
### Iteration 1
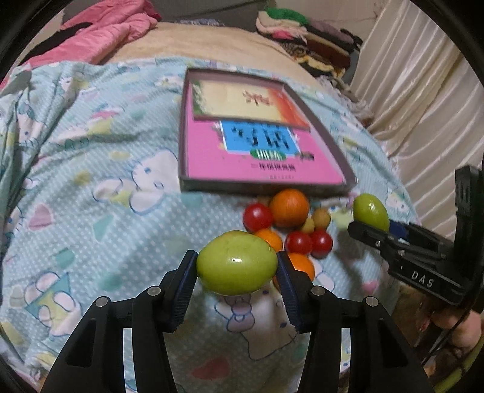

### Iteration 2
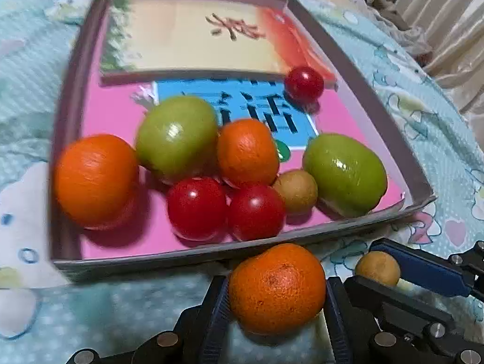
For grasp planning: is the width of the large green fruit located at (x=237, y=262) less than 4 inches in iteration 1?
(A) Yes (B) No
A
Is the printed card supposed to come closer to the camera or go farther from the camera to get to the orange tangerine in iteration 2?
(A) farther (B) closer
B
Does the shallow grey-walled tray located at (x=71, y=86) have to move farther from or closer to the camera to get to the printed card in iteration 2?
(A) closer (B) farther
B
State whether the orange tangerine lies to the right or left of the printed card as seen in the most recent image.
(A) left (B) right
B
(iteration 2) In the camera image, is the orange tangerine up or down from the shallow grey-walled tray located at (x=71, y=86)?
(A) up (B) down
B
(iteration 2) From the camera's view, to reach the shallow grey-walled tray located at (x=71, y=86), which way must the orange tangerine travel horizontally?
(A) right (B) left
B
